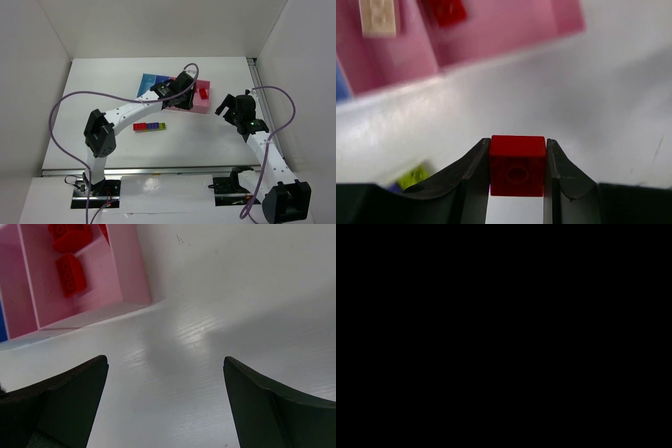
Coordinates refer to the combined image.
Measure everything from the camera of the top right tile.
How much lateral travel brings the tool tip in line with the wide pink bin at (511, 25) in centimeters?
left: 1.0 centimetres
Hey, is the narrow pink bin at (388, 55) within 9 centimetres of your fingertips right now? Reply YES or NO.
NO
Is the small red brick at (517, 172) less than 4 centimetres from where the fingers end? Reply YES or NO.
YES
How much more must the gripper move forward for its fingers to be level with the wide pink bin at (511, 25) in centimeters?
18.6 centimetres
